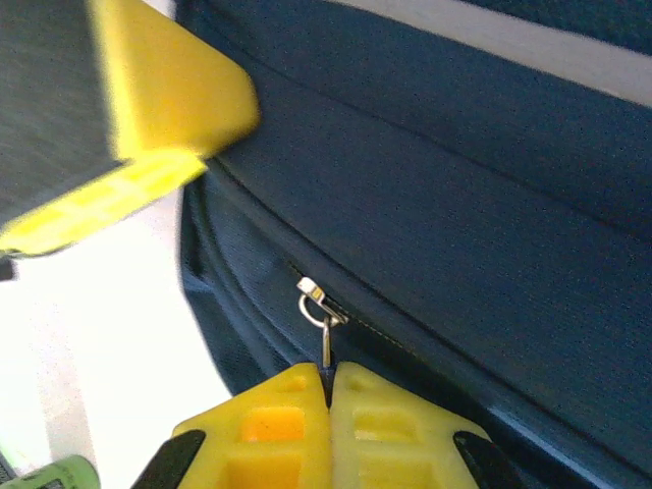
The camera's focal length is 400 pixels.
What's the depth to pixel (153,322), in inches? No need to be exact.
That's 10 inches.
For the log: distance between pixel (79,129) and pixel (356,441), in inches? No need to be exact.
They're about 3 inches apart.
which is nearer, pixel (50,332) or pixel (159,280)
It's pixel (159,280).
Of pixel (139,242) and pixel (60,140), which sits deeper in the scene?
My answer is pixel (139,242).
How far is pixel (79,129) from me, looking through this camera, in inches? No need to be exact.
Approximately 3 inches.
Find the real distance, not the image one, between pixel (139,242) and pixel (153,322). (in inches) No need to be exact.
About 2 inches apart.
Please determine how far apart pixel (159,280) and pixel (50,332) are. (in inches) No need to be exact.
Estimated: 5 inches.
